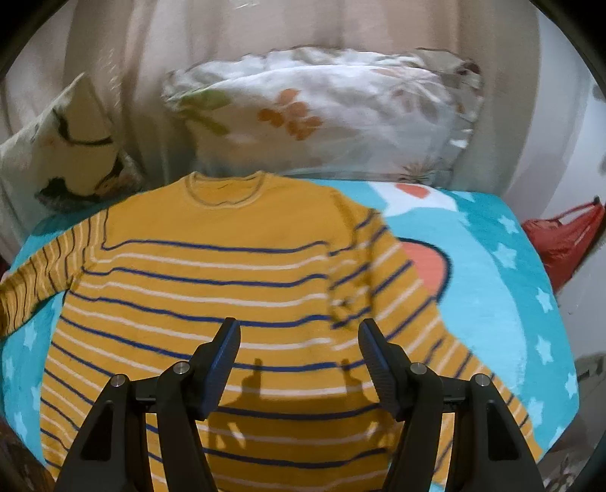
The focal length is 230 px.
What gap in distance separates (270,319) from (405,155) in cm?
30.2

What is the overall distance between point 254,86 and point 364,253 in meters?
0.240

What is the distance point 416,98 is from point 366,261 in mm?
242

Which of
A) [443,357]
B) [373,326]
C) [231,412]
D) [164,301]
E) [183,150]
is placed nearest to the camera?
[373,326]

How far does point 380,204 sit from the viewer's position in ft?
1.013

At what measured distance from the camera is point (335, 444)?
126 millimetres

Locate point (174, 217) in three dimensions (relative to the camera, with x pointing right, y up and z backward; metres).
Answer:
(-0.165, 0.056, -0.272)

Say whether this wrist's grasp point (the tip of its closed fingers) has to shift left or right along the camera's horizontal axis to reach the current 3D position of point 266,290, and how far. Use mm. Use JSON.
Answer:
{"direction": "left", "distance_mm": 31}

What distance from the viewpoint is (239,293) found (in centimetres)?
20.9

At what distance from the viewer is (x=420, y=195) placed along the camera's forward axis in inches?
12.63

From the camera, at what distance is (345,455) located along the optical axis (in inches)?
4.73

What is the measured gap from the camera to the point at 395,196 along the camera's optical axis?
319mm

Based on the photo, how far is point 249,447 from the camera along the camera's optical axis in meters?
0.124

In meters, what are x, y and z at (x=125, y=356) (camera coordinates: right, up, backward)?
(-0.162, -0.090, -0.159)

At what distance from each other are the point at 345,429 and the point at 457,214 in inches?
13.30

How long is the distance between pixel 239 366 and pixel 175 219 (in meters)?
0.205

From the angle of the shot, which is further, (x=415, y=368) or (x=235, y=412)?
(x=235, y=412)

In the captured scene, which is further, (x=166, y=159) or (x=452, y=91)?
(x=166, y=159)

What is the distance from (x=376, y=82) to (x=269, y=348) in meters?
0.330

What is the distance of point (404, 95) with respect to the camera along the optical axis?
23.2cm

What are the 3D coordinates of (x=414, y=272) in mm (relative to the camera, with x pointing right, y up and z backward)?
(109, -12, -203)

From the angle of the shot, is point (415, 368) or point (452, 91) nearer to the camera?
point (415, 368)

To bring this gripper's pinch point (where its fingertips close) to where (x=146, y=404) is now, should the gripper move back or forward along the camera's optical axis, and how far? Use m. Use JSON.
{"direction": "back", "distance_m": 0.071}

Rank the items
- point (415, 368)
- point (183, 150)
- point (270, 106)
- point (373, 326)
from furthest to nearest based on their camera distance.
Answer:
point (183, 150), point (270, 106), point (373, 326), point (415, 368)

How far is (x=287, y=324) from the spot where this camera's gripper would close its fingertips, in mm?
64

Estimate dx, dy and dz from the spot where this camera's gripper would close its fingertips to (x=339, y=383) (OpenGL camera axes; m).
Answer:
(0.029, -0.055, -0.025)

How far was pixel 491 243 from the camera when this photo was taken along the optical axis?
26.9 centimetres
